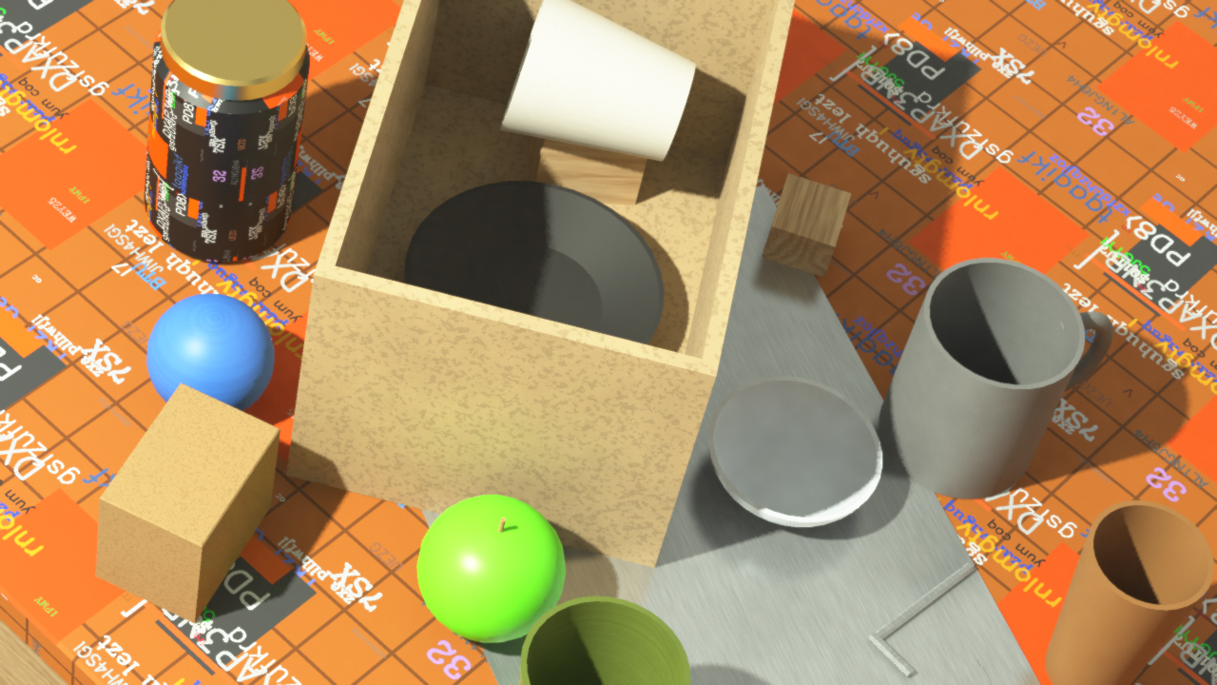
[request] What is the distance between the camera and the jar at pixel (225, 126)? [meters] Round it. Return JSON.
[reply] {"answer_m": 1.5}
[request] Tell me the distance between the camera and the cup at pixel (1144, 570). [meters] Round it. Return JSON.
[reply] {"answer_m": 1.5}
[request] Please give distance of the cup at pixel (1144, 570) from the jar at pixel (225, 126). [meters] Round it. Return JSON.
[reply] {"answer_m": 0.5}
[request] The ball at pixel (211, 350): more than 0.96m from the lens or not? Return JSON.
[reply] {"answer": true}
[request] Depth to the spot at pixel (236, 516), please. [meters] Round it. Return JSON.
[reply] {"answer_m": 1.5}
